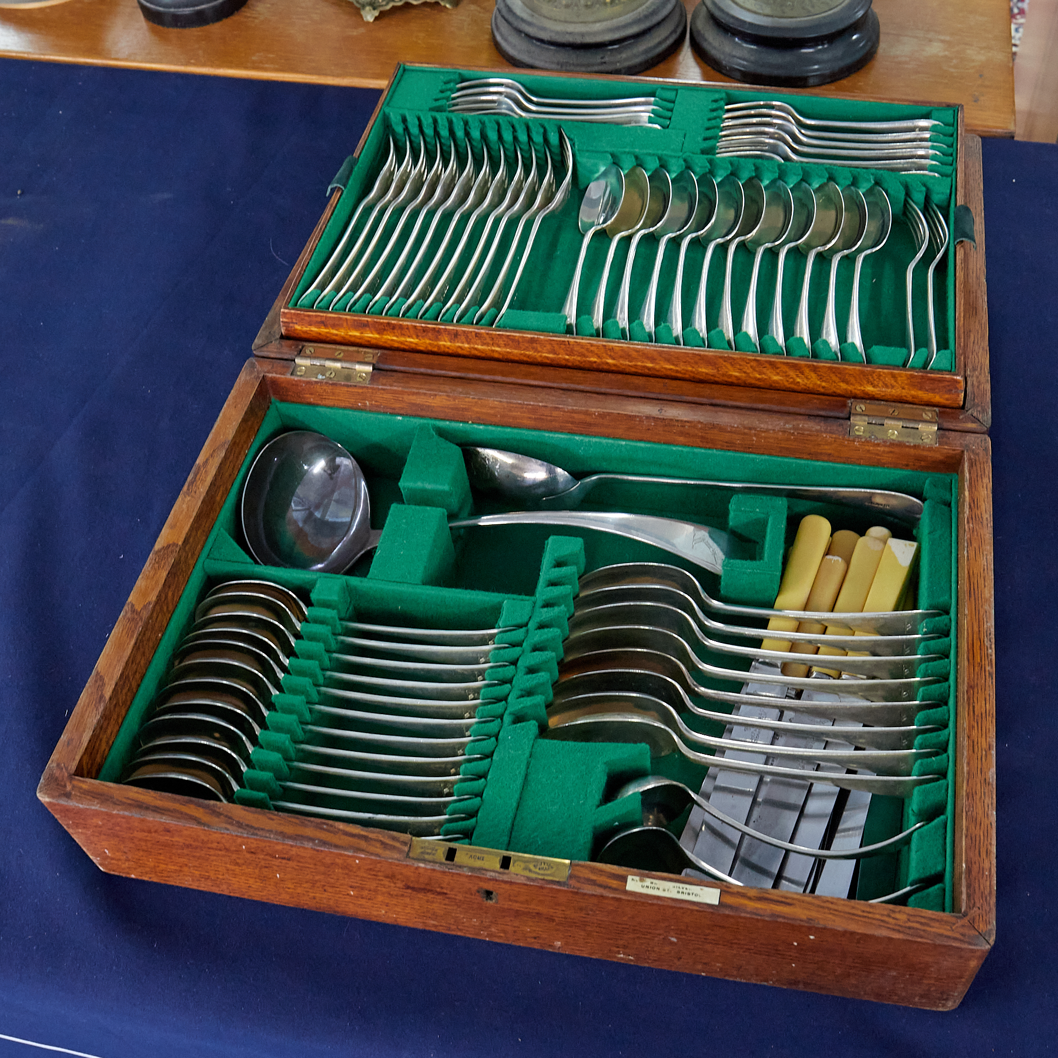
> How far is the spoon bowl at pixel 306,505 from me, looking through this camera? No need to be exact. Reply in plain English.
The spoon bowl at pixel 306,505 lies at roughly 36in from the camera.
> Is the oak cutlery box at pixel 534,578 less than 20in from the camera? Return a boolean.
false
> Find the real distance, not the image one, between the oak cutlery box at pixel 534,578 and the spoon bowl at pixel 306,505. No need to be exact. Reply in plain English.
Taking depth into account, the oak cutlery box at pixel 534,578 and the spoon bowl at pixel 306,505 are 5in apart.
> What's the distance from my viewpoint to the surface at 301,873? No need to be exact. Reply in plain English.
The surface at 301,873 lies at roughly 29in from the camera.
